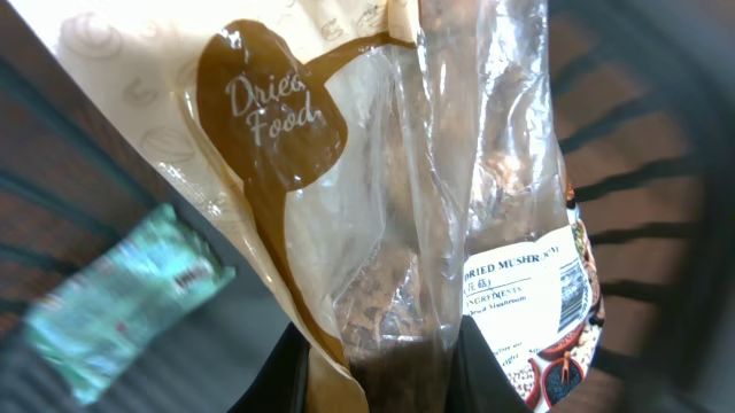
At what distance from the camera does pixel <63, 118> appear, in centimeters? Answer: 18.8
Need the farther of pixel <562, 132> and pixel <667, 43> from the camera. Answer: pixel <562, 132>
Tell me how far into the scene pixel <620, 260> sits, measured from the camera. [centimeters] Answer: 19.1
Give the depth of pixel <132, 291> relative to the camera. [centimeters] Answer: 28.3
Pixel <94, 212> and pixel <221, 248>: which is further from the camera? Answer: pixel <221, 248>
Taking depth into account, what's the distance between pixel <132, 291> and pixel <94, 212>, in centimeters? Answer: 6.8
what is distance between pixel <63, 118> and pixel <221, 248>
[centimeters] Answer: 16.6
